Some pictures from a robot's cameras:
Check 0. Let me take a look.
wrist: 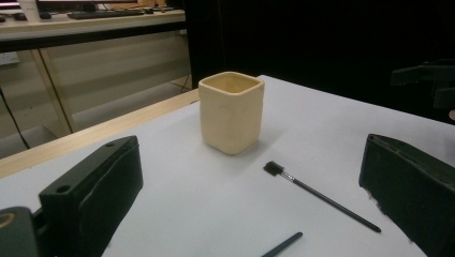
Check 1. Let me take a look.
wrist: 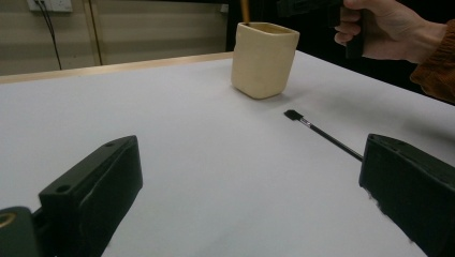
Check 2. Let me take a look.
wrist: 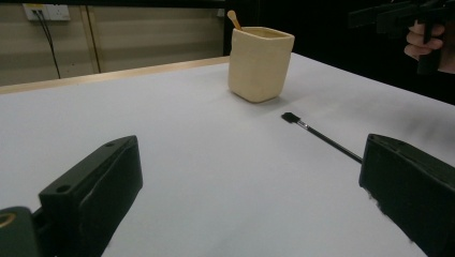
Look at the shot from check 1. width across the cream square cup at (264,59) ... 9.9 centimetres
